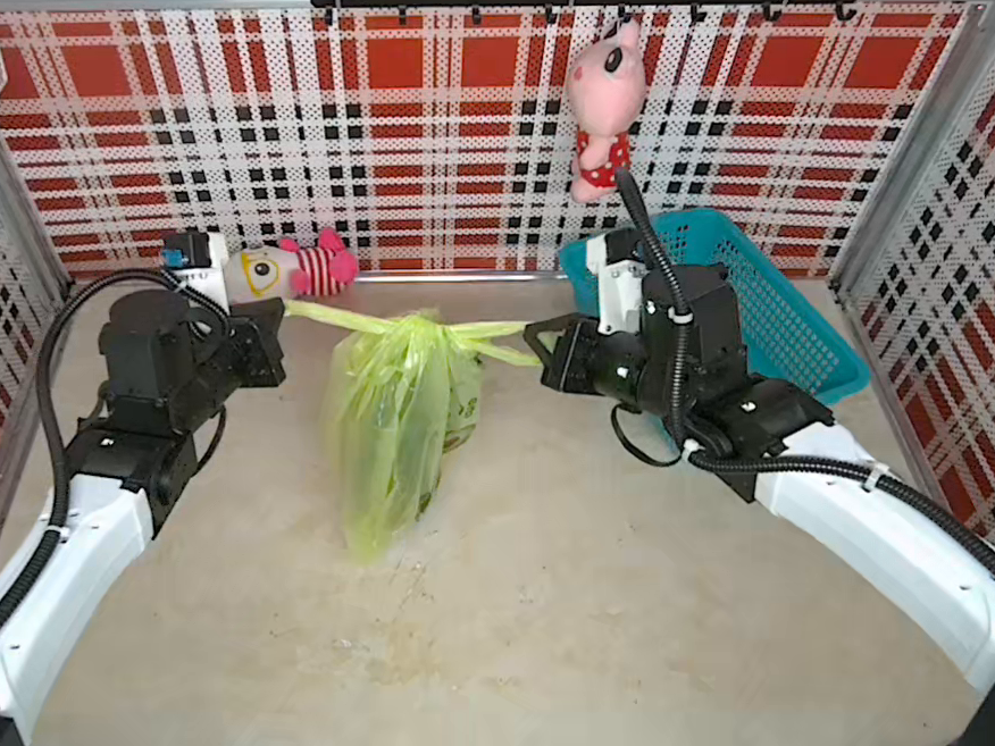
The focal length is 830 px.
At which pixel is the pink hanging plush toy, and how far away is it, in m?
(605, 77), 0.929 m
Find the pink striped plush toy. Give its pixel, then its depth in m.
(322, 273), 1.166 m
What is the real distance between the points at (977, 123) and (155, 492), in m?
1.01
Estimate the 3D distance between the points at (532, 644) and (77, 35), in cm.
86.9
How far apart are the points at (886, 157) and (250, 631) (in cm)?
100.6
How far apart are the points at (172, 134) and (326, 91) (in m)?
0.21
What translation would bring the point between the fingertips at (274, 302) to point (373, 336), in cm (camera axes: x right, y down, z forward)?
9.6, 3.3, 0.6
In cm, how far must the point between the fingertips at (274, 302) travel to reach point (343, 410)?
12.9
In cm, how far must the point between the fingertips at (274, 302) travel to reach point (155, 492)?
27.0
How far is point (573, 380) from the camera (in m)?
0.71
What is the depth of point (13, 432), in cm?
112.8
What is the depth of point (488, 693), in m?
0.86
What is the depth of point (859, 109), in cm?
106.3
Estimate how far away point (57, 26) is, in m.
0.97
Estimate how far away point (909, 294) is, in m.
1.13
